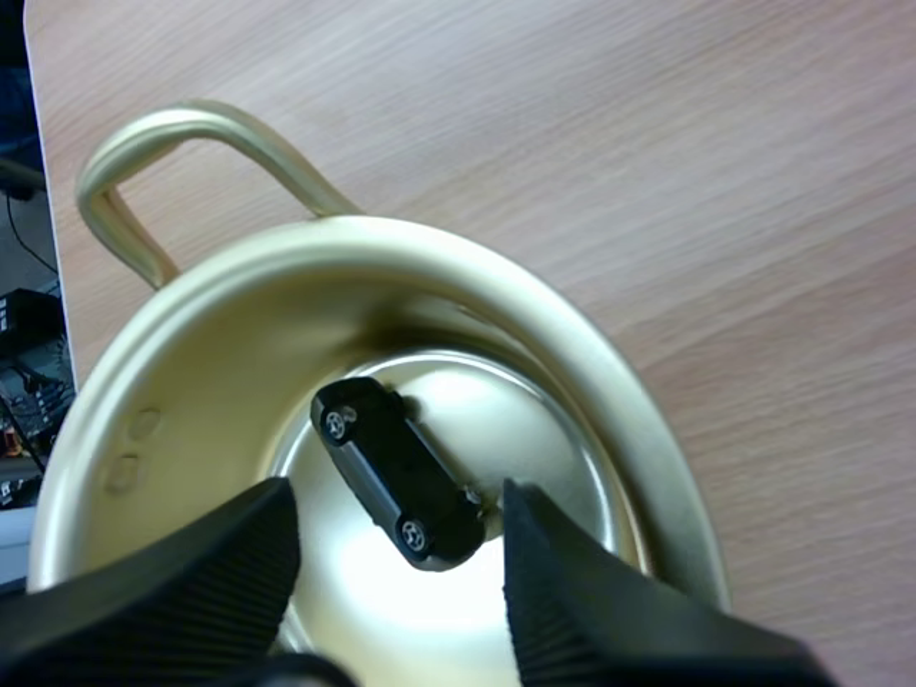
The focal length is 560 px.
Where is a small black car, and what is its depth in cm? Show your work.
Position in the image: (394, 473)
Edges: (330, 385), (466, 560)
Size in pixels = √((466 − 330)² + (560 − 385)²) = 222 px
Actual size ≈ 6.2 cm
Distance from the camera = focal length × actual size ÷ size in pixels = 560 × 6.2 ÷ 222 = 15.6 cm
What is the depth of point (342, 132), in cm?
21.2
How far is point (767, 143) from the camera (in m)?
0.16
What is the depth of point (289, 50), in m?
0.23
